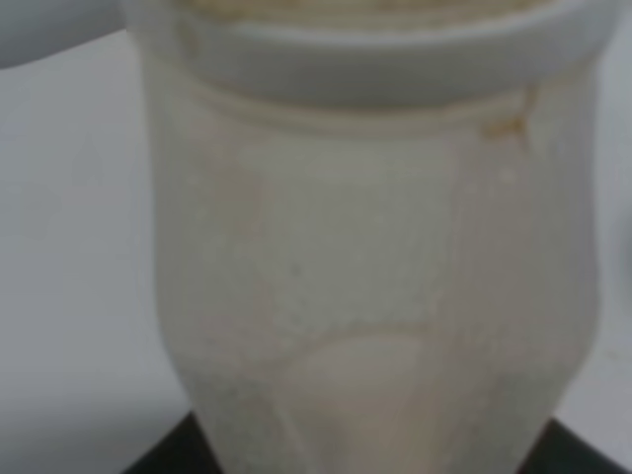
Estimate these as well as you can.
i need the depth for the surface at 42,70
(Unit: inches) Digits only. 10
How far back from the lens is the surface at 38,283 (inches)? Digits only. 6
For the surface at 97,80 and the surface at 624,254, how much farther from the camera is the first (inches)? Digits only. 3
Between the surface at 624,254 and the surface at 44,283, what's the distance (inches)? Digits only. 6
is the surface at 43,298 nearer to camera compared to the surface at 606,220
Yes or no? Yes
